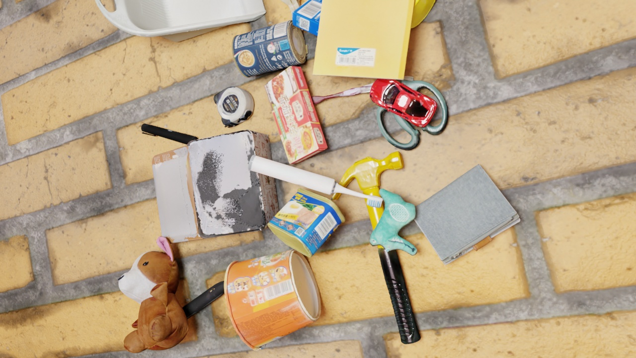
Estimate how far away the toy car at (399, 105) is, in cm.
70.2
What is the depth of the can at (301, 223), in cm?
74.1
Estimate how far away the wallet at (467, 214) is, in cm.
69.1
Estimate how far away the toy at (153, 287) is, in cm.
84.6
